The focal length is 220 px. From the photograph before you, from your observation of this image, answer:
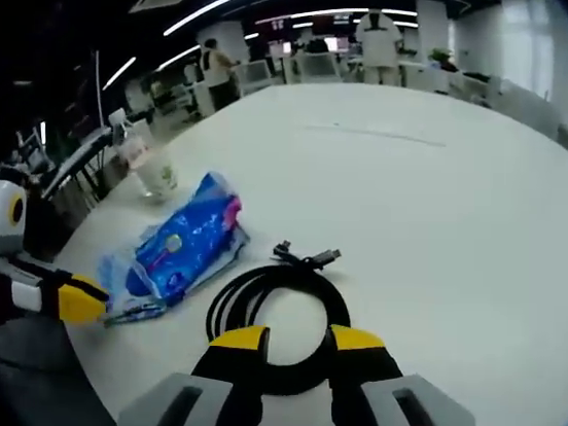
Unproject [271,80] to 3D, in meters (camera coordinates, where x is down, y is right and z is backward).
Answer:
(-1.704, -0.177, -2.437)

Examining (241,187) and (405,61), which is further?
(405,61)

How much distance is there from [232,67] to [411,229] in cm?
334.7

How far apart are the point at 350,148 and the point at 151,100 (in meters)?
4.783

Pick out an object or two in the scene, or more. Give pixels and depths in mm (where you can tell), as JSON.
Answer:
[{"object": "packet", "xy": [184, 240], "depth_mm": 215}, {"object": "cable", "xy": [277, 312]}]

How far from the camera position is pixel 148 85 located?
3.301 meters

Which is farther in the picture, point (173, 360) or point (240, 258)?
point (240, 258)

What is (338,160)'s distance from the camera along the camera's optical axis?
32.5 cm

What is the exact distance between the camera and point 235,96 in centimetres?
291.1

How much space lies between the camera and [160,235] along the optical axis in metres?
0.210

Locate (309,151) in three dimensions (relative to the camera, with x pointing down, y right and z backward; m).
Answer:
(-0.104, 0.042, -0.360)

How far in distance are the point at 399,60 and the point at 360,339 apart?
3182 mm

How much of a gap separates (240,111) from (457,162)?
0.651 metres

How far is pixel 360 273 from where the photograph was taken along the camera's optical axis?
0.181m

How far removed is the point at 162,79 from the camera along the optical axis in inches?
130.33

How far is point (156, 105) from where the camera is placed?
3.545 metres

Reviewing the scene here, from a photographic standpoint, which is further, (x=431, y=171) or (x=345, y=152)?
(x=345, y=152)

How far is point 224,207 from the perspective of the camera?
23.0cm
